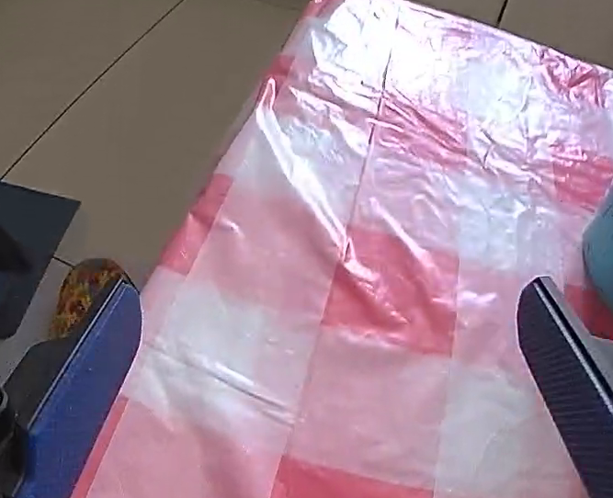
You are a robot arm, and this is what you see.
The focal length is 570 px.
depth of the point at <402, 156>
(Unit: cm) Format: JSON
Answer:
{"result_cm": 29.3}
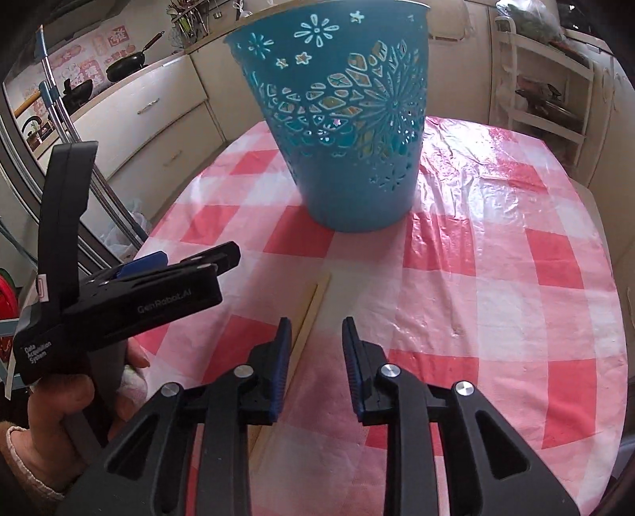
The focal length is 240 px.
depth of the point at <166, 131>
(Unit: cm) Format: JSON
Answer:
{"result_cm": 93.5}
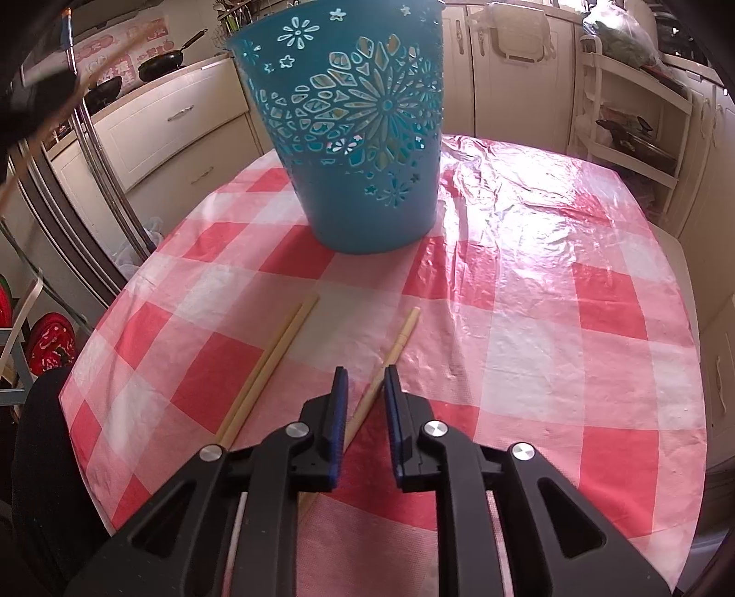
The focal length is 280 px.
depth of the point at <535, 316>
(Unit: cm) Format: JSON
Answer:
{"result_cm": 13.8}
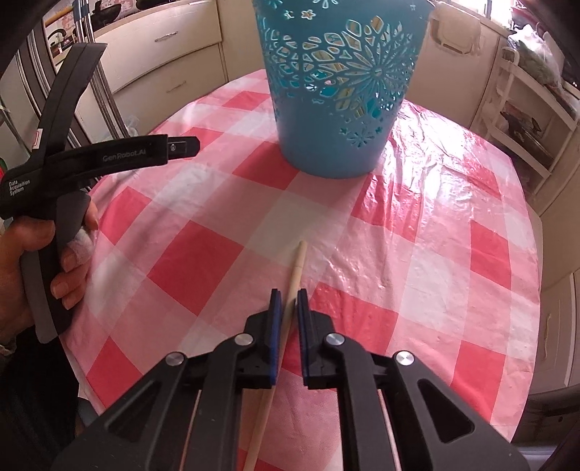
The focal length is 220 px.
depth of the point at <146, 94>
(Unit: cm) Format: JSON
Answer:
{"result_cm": 77.6}
